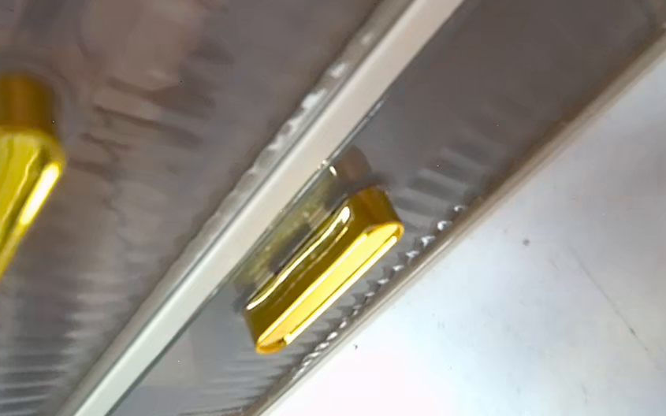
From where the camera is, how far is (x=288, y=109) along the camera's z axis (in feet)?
0.301

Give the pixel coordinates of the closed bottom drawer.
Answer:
(541, 20)

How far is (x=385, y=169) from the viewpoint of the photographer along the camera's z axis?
0.388ft

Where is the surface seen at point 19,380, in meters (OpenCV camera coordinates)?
(-0.071, 0.036, 0.123)

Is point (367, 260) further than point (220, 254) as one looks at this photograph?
Yes

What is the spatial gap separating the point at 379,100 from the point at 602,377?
94mm

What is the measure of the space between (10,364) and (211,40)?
86 mm

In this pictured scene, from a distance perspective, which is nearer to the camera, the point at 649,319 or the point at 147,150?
the point at 147,150

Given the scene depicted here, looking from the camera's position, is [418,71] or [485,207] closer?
[418,71]

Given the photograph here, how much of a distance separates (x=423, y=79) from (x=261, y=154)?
33 mm

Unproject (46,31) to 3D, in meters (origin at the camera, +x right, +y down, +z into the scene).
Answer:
(-0.037, -0.021, 0.067)

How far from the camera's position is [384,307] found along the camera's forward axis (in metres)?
0.185

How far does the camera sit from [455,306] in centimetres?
16.9

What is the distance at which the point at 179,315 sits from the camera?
120mm

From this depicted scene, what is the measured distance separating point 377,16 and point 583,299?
0.100 metres

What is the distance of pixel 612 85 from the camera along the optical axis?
12.9 cm

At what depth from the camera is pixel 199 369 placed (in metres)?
0.157

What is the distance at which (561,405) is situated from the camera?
0.475 ft
